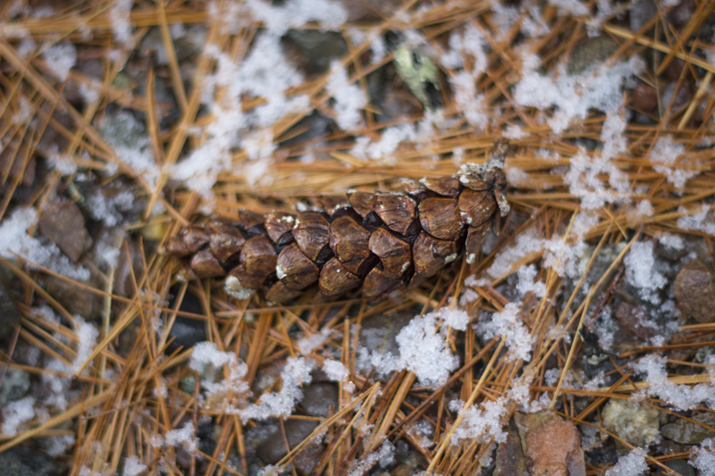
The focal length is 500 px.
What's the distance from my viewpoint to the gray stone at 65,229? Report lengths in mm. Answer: approx. 196 mm
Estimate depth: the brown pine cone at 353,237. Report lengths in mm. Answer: approx. 165 mm
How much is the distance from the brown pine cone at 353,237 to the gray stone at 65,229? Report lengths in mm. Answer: approx. 116 mm
